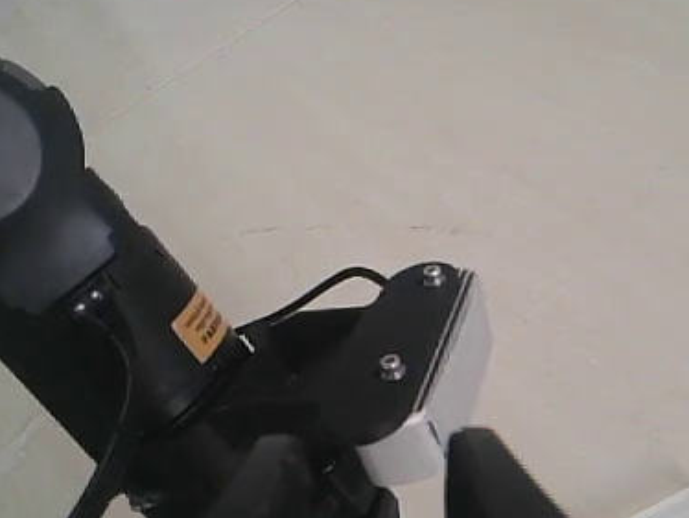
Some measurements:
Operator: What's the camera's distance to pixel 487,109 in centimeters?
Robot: approximately 65.1 centimetres
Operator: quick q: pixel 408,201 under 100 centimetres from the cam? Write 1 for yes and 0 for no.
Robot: 1
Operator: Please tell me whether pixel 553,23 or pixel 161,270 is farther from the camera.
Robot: pixel 553,23
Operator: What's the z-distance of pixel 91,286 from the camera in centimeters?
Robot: approximately 28.3 centimetres
